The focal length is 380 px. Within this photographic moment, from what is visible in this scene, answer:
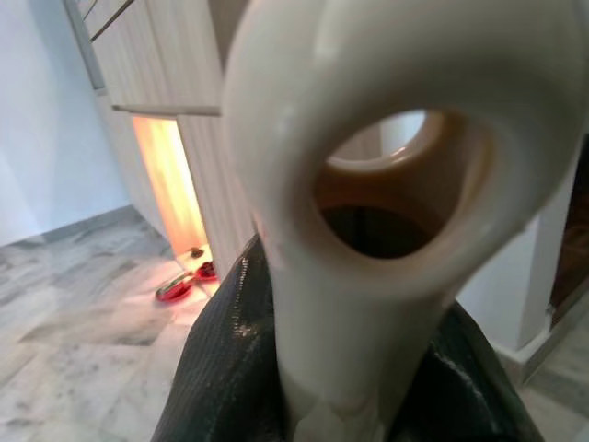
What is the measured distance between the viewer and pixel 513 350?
0.914 m

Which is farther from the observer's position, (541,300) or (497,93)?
(541,300)

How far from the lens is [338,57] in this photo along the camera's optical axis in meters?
0.049

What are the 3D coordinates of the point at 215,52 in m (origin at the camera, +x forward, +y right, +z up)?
(0.745, -0.157, 0.335)

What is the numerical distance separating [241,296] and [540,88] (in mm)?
53

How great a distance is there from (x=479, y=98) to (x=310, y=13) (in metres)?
0.025

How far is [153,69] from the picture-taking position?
1085mm

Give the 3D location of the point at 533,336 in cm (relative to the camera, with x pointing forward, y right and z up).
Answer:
(91.9, 58.8, -28.6)

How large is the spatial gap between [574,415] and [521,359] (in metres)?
0.146

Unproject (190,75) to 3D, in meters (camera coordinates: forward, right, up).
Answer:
(0.872, -0.241, 0.338)

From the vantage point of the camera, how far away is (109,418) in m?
1.039

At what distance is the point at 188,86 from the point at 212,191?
0.901 feet

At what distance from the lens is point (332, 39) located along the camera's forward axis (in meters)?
0.049

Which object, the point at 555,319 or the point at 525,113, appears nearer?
the point at 525,113

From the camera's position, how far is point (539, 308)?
2.903ft

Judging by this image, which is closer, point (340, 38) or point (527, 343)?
point (340, 38)

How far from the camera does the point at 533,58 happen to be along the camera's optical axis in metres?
0.047

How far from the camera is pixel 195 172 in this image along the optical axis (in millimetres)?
1087

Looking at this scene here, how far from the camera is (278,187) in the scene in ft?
0.182

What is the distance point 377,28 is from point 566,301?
116.6cm

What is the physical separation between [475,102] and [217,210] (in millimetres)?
1026
